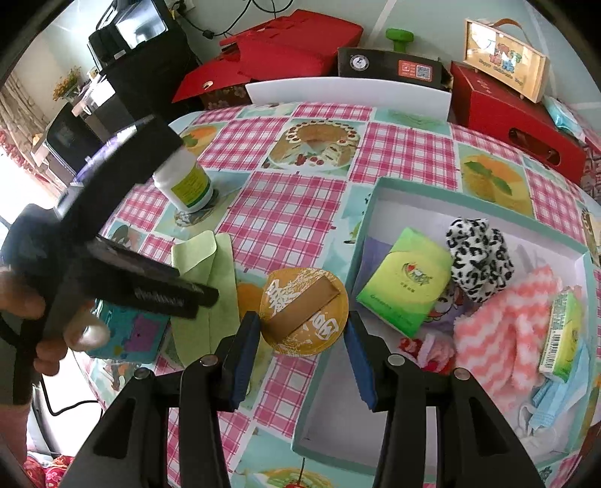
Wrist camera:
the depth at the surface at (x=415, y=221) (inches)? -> 7.7 inches
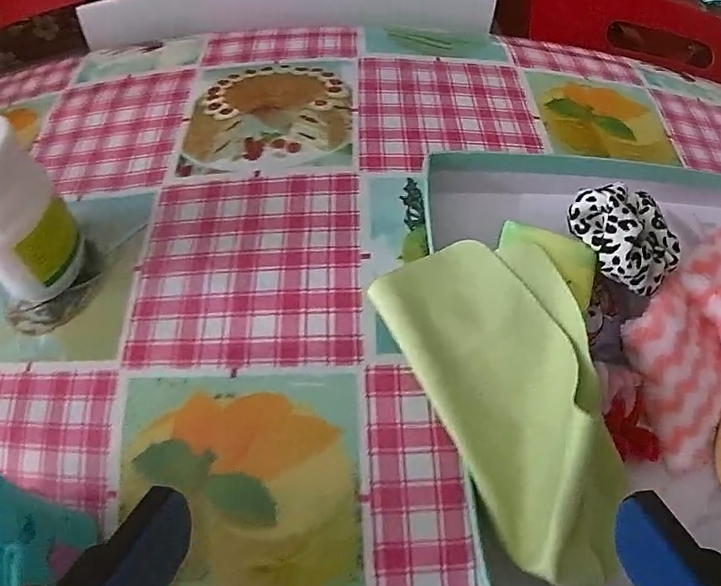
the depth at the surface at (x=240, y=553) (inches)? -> 7.6 inches
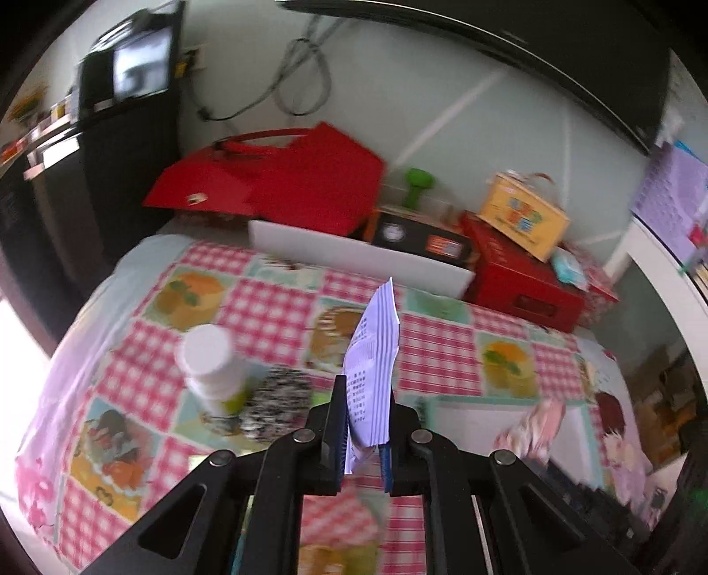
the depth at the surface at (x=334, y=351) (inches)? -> 13.3 inches
